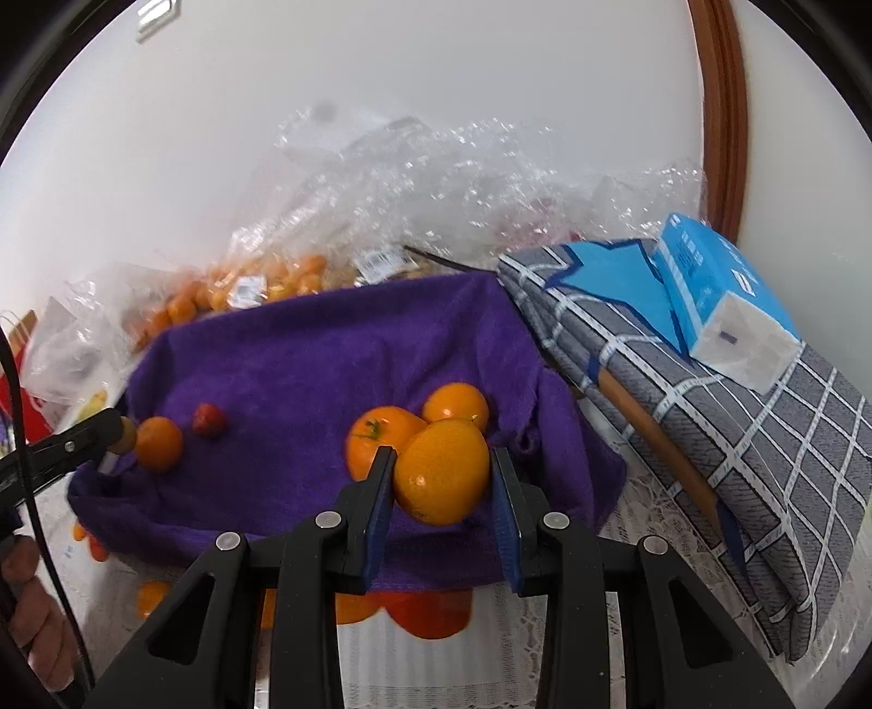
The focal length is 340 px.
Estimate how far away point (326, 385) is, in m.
0.220
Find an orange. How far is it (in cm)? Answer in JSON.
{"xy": [443, 468], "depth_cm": 10.0}
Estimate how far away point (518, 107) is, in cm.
30.2
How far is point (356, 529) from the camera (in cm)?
7.4
